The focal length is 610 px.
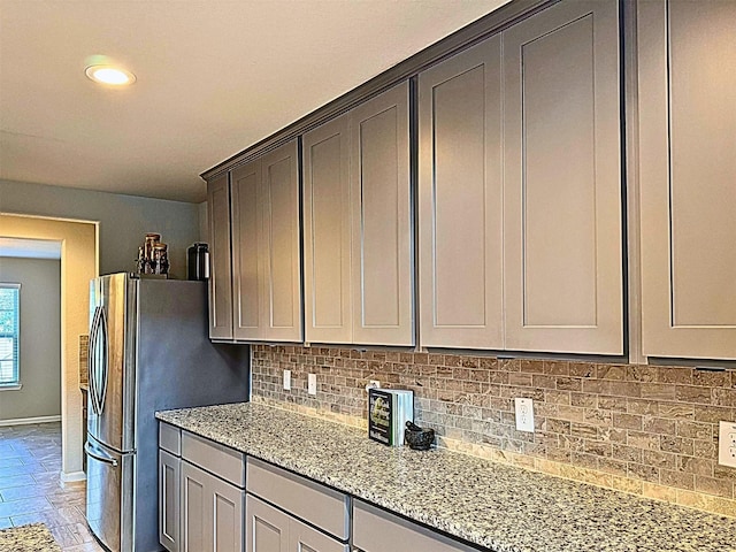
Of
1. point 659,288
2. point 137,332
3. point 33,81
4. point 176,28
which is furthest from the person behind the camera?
point 137,332

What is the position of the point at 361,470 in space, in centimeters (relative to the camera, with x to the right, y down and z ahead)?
(-2, 71, 220)

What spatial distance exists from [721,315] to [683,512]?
644mm

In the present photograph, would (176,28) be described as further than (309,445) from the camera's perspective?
No

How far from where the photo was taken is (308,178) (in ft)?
9.51

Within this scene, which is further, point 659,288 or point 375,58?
point 375,58

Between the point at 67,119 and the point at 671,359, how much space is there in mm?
2758

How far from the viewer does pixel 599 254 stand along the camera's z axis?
1.61m

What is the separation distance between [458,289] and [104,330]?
8.62 ft

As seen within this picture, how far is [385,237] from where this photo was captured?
2391mm

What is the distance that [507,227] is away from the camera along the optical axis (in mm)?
1876

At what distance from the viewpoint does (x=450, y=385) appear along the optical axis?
2.54 m

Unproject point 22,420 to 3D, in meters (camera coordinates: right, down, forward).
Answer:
(-4.94, 2.06, 8.65)

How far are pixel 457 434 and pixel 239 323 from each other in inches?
61.9

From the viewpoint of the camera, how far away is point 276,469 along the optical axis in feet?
8.22

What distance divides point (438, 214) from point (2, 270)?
835cm

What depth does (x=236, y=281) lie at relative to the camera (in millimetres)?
3580

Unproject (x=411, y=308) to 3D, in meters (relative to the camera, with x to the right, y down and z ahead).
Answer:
(0.16, 0.12, 2.27)

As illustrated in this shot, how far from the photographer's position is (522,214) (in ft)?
6.00

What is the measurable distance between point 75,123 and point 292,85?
1.21 metres

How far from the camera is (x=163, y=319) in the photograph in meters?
3.67

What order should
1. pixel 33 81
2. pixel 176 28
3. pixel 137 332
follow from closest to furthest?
pixel 176 28, pixel 33 81, pixel 137 332

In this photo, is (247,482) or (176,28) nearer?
(176,28)
